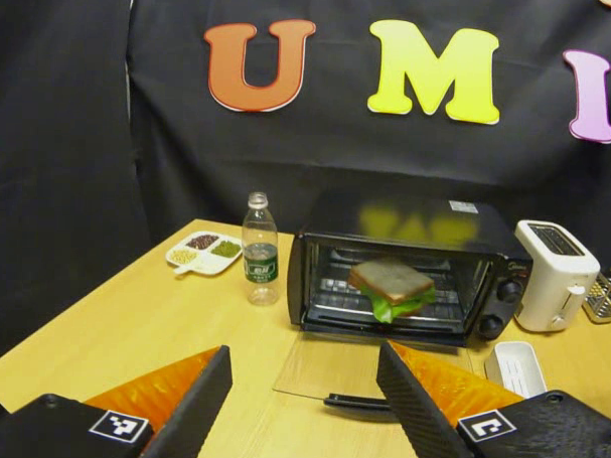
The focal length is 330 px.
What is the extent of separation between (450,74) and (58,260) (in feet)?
3.910

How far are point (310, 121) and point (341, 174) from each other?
6.90 inches

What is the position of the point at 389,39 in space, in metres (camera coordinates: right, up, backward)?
(0.211, 0.539, -0.659)

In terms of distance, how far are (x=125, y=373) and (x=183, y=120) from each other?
0.743 metres

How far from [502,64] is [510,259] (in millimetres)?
641

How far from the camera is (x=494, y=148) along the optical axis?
0.694 metres

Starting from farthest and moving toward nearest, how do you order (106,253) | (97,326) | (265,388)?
(106,253) → (97,326) → (265,388)

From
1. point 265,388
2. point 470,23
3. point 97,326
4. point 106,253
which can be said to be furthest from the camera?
point 106,253

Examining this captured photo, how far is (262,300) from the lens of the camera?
53.8cm

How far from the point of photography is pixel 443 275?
1.776 feet

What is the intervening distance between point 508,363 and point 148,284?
0.647 m

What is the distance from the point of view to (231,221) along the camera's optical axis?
92.0cm

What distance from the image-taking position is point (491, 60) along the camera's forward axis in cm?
61.9

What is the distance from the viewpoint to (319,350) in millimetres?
448

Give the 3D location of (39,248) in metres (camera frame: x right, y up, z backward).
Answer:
(-0.715, -0.070, -0.645)

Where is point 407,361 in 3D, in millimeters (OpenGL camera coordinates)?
(44, -67, -125)

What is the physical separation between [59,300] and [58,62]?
75.1cm

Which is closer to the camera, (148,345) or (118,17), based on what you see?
(148,345)

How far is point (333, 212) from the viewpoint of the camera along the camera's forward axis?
0.478 m

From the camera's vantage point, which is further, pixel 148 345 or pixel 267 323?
pixel 267 323

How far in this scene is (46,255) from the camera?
66.9 centimetres

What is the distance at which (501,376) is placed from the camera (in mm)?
320

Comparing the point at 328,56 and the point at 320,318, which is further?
the point at 328,56
